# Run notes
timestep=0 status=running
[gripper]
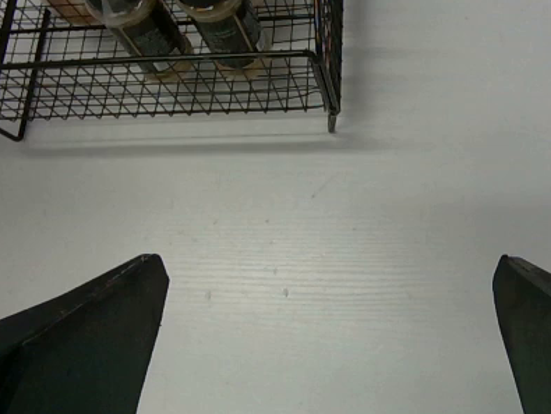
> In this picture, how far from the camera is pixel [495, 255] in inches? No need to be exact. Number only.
13
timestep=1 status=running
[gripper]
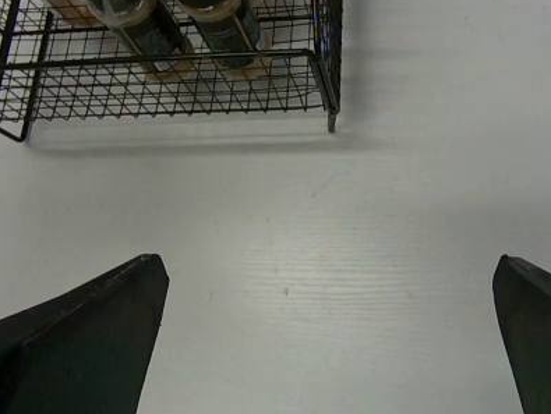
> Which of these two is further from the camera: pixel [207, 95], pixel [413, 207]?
pixel [207, 95]
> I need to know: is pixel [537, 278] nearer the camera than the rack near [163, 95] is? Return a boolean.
true
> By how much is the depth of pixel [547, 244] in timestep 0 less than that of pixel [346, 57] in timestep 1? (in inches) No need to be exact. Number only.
3
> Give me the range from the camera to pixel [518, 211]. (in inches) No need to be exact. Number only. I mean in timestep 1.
13
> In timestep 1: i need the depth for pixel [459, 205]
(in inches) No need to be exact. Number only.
14
